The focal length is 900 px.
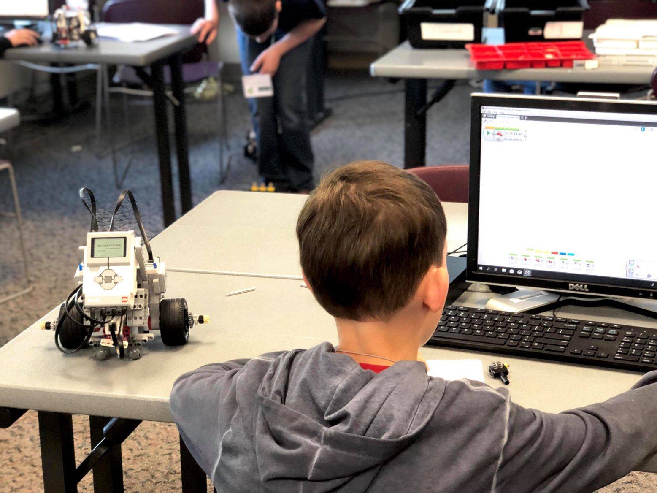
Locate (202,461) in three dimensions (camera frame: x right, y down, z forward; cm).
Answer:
(-14, 24, 100)

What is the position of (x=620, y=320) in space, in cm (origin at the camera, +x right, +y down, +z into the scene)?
(45, 12, 138)

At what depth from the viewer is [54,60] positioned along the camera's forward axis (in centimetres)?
353

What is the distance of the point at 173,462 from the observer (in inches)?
88.5

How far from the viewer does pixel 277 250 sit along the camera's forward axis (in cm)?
173

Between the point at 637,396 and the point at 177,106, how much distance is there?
3.02 meters

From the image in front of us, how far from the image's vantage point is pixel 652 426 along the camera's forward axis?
1022 millimetres

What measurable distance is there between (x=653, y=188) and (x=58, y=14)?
9.38 ft

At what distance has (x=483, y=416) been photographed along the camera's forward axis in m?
0.86

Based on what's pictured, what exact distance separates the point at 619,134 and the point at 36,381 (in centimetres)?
91

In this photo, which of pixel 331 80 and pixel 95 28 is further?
pixel 331 80

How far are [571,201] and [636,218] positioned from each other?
0.10 m

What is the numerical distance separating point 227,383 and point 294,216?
95cm

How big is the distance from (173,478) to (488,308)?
42.9 inches

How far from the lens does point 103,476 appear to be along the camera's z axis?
1582 millimetres

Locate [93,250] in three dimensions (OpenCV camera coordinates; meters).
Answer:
(-0.33, 0.01, 1.28)

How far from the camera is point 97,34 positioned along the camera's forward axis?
3.71 metres

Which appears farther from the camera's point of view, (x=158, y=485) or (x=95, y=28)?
(x=95, y=28)

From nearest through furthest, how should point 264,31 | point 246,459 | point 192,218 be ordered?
1. point 246,459
2. point 192,218
3. point 264,31

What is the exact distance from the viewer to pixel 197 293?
155 centimetres

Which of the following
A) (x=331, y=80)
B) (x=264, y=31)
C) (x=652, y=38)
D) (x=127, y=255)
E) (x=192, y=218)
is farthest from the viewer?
(x=331, y=80)

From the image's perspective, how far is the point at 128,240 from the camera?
129 centimetres
